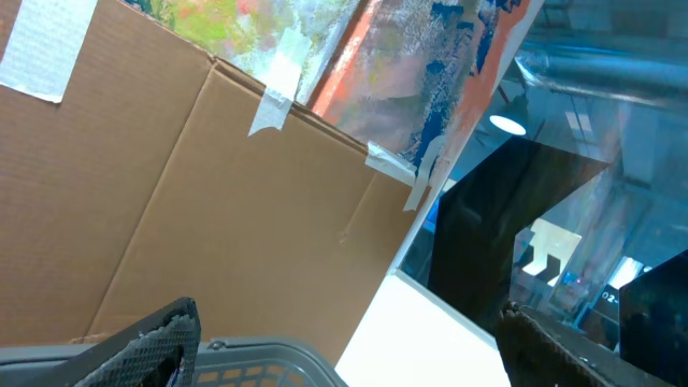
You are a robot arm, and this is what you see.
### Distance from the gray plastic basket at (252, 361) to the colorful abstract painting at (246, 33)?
about 44.8 centimetres

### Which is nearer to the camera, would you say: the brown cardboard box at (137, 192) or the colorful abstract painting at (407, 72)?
the brown cardboard box

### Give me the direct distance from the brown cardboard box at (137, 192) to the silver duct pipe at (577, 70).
about 87.7 centimetres

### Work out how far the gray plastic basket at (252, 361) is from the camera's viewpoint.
about 49.1 centimetres

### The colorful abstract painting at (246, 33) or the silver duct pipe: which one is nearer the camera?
the colorful abstract painting

